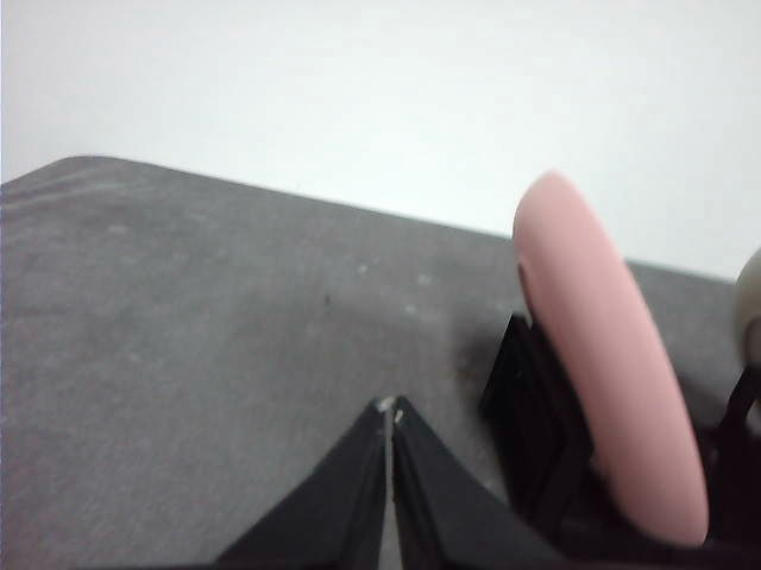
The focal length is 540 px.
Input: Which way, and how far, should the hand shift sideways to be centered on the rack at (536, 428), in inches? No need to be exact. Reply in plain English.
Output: Laterally, the rack at (536, 428) lies away from the gripper tips by 3 in right.
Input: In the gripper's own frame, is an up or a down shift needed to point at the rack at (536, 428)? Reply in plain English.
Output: For pointing at the rack at (536, 428), the required vertical shift in the end effector's frame is down.
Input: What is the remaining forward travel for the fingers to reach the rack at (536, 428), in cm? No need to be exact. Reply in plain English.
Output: Depth-wise, along the approach, the rack at (536, 428) lies in front of the fingers by 14 cm.
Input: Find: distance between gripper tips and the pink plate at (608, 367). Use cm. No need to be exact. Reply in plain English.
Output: Measured from the fingertips, the pink plate at (608, 367) is 13 cm away.
